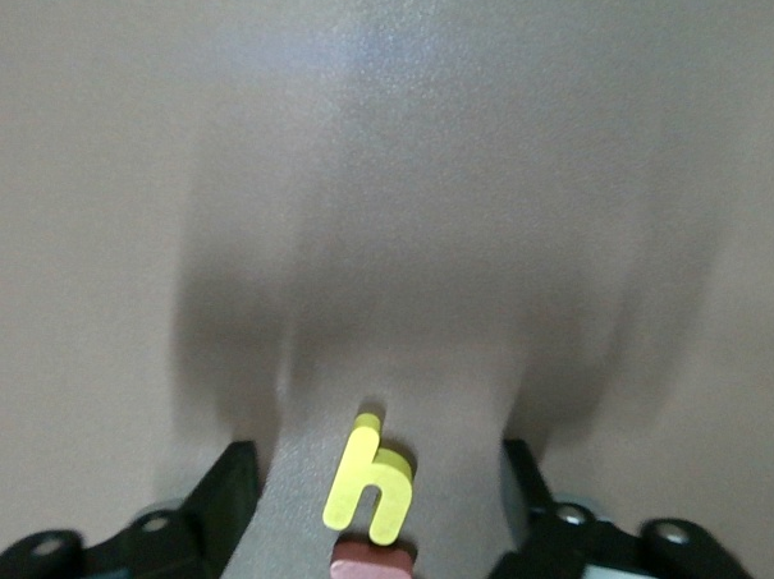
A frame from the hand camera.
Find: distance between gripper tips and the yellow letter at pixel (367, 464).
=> About 0.023 m
